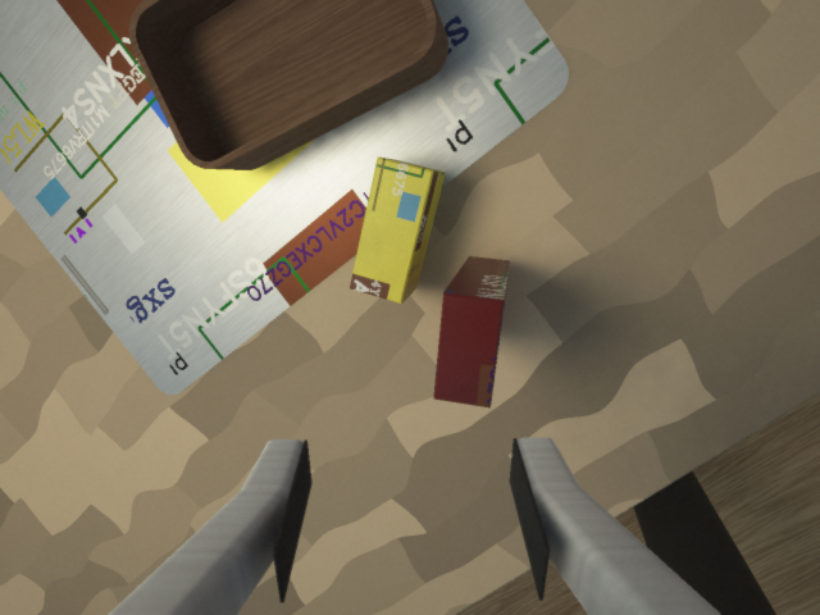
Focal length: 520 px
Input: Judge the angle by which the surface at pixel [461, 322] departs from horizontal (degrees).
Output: 0
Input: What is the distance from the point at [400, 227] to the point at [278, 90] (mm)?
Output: 102
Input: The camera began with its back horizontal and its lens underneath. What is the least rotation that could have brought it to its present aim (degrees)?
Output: 18
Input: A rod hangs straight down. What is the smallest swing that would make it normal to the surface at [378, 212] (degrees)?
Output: 0
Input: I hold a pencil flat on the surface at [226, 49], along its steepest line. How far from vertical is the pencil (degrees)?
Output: 90
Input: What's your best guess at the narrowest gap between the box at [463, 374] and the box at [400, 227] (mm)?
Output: 22
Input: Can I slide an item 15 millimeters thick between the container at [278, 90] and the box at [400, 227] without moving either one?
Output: yes
